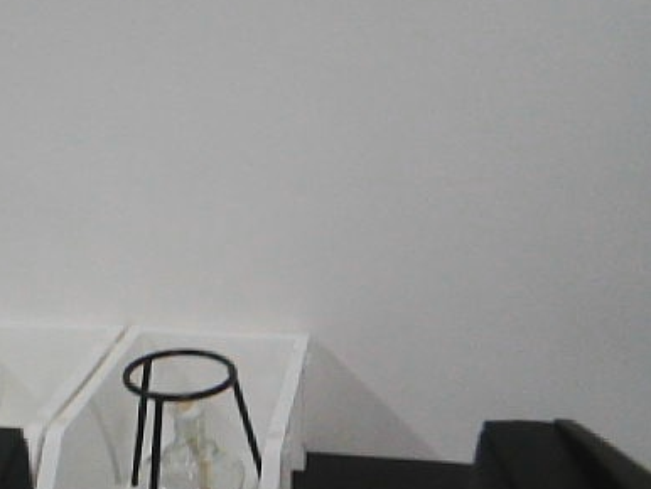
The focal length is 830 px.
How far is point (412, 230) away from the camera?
672mm

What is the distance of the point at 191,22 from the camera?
2.090 ft

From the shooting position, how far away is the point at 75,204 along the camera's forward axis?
26.95 inches

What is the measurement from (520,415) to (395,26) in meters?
0.335

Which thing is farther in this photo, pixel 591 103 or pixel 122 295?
pixel 122 295

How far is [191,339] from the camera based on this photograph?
0.704 m

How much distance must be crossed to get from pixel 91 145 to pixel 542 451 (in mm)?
614

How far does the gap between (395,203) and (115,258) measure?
24.0cm

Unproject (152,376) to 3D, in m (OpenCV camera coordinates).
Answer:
(-0.131, 0.100, 0.618)

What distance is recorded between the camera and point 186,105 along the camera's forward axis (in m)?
0.655

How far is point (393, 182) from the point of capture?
662mm

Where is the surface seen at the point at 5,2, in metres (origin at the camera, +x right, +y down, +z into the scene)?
(-0.251, -0.191, 0.641)

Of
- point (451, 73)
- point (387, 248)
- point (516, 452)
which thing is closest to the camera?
point (516, 452)

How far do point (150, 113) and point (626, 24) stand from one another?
35.8 cm

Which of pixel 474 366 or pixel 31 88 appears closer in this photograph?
pixel 31 88

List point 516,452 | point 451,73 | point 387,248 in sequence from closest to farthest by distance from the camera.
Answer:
point 516,452, point 451,73, point 387,248

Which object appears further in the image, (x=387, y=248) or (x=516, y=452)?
(x=387, y=248)

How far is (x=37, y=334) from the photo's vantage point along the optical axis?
711mm

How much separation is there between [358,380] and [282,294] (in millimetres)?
100

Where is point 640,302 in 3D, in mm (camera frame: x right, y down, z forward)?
(244, 46, 677)

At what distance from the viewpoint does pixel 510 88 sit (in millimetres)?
637

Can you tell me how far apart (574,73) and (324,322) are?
0.893ft

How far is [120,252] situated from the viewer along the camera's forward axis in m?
0.694
